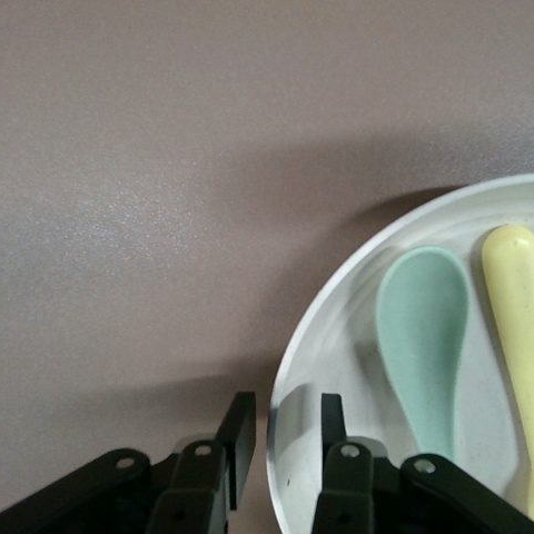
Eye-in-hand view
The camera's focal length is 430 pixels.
length (the spoon located at column 423, row 294)	7 centimeters
the spoon located at column 423, row 294 est. width	3 centimeters
measured depth of the spoon located at column 423, row 294	16 centimeters
